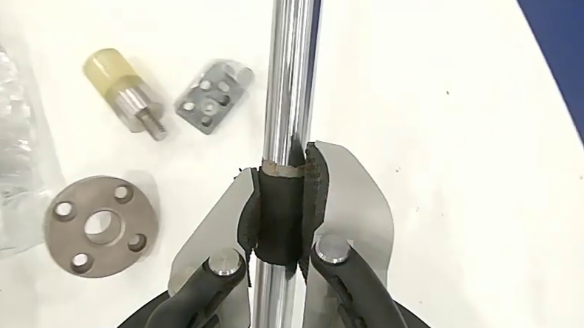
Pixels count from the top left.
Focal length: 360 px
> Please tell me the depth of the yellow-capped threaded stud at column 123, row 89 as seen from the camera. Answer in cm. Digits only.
20.2
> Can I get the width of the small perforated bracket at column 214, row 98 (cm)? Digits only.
2.6
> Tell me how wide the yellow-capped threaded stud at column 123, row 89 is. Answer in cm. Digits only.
2.4
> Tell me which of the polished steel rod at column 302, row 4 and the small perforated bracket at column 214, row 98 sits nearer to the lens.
polished steel rod
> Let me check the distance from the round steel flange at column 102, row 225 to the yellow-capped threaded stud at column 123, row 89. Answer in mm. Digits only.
77
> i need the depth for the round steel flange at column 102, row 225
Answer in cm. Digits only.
20.0
